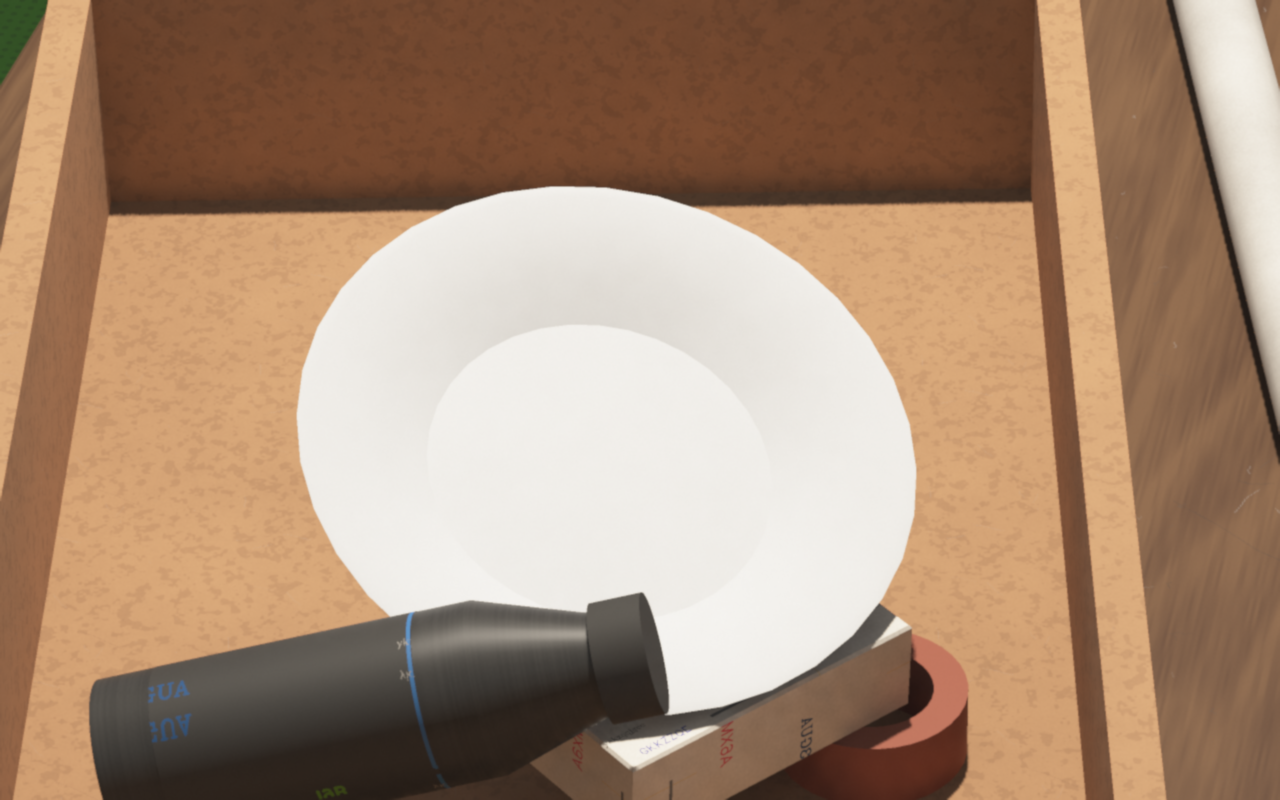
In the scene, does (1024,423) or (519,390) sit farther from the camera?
(1024,423)

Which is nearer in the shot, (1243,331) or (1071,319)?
(1071,319)

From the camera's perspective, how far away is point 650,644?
1282 mm

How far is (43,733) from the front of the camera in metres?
1.399

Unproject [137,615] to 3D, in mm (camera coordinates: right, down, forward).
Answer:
(-135, 58, 1439)

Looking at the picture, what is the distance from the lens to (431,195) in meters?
1.601

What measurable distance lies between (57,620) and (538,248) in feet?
0.556

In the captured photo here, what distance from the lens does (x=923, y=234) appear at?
1579 millimetres

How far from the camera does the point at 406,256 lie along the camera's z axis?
1380mm

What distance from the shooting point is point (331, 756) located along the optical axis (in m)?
1.276

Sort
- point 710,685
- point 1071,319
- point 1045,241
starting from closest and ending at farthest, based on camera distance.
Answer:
point 710,685 < point 1071,319 < point 1045,241

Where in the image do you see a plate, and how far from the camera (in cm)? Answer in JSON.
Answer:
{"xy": [611, 431], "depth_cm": 137.7}

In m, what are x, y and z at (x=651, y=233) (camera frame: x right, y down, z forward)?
(0.003, -0.044, 1.401)

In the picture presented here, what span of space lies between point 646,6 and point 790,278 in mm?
187

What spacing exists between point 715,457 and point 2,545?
18.4 cm

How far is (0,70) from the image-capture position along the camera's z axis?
10.612 feet

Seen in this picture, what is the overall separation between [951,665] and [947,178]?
0.829 feet

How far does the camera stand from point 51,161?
4.890 ft
